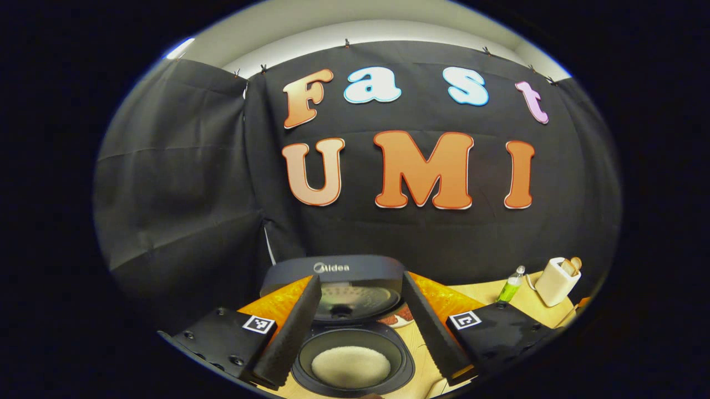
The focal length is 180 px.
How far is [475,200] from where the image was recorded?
1.712ft

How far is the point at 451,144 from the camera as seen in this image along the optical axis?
19.80 inches

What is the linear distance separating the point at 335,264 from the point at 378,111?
1.997ft

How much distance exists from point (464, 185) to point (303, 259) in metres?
0.566

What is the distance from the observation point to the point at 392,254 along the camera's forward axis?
66.7cm

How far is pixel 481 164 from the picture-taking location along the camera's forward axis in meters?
0.486

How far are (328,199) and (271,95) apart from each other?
2.393 feet

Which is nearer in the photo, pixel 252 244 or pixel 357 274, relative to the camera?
pixel 357 274

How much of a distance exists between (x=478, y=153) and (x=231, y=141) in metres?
1.070

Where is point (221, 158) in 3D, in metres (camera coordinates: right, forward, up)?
(-0.618, 0.622, 0.232)

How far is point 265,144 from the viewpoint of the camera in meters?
0.787

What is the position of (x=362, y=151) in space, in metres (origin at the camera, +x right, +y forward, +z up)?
(0.025, 0.616, 0.214)

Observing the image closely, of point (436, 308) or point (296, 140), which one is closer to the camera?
point (436, 308)

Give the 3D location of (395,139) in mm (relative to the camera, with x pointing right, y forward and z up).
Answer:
(136, 561, 248)

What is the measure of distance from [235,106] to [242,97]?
0.368ft

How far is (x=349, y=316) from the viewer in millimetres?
277

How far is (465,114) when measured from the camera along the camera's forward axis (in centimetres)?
46.3

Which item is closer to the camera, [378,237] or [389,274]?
[389,274]

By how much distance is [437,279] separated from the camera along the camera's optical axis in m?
0.621

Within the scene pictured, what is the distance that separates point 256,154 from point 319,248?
0.638 metres

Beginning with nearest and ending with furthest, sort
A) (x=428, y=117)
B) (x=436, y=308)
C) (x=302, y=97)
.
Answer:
(x=436, y=308) < (x=428, y=117) < (x=302, y=97)

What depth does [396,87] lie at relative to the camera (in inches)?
20.66

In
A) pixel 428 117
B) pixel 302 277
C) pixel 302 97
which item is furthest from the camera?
pixel 302 97
